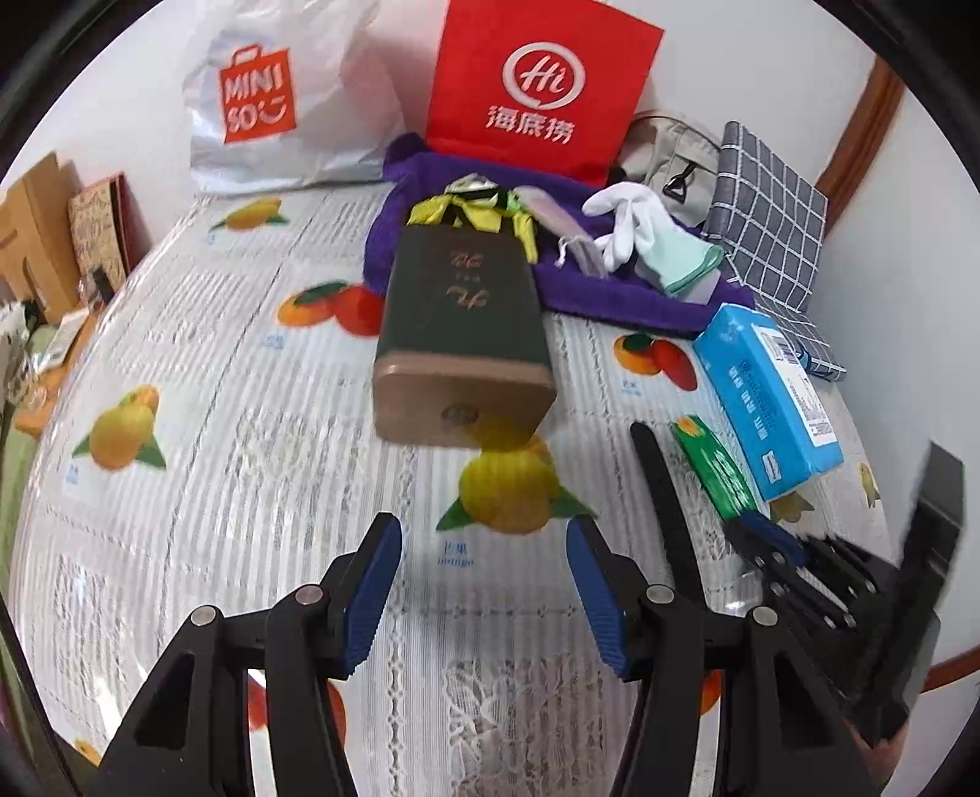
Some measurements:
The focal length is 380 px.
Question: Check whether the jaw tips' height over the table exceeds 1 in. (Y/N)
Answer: Y.

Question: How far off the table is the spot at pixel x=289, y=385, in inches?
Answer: 0 in.

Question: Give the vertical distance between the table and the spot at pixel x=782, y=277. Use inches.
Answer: 2 in.

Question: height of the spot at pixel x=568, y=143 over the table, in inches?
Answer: 3 in.

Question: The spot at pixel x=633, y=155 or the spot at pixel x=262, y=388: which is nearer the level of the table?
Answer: The spot at pixel x=262, y=388.

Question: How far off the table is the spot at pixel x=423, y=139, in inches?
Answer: 2 in.

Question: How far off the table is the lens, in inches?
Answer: 7 in.

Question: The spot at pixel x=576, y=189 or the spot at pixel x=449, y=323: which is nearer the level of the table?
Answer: The spot at pixel x=576, y=189.

